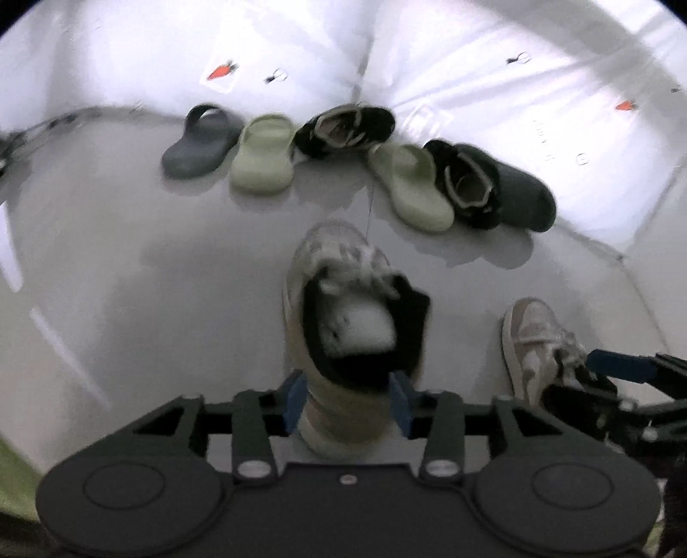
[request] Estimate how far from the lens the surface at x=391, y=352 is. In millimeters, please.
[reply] About 212 millimeters
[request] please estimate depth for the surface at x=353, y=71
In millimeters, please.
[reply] About 522 millimeters
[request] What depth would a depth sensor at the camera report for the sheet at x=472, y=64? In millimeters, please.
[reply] About 479 millimeters
